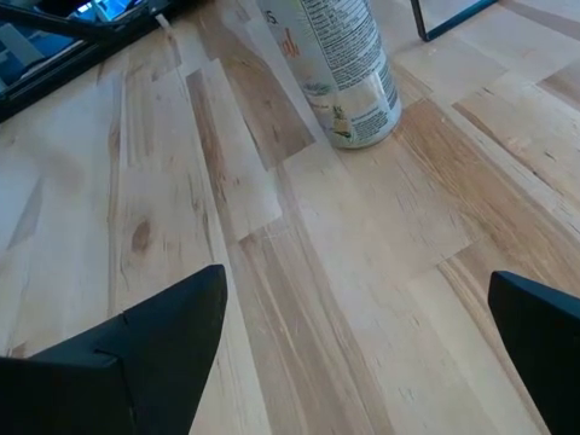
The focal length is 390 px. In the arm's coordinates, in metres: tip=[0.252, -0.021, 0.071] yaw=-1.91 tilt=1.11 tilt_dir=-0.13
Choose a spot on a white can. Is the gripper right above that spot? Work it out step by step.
White can: pixel (324, 29)
Where the gripper would land: (427, 377)
Gap right in the picture ≈ -0.011 m
Gap up in the picture ≈ 0.148 m
Picture right, in the arm's axes = (cos(yaw), sin(yaw)) = (cos(-1.91), sin(-1.91)) = (-0.333, -0.943)
Picture up, in the arm's axes = (-sin(yaw), cos(yaw)) = (0.943, -0.333)
Move = gap right · picture right + gap up · picture up = -0.011 · (-0.333, -0.943) + 0.148 · (0.943, -0.333) = (0.143, -0.039) m
Target = tip + move = (0.252, -0.021) + (0.143, -0.039) = (0.395, -0.060) m
Distance to move = √(0.143² + (-0.039)²) = 0.148 m
Lined up (within 0.02 m)? 0.148 ≥ 0.02, so no
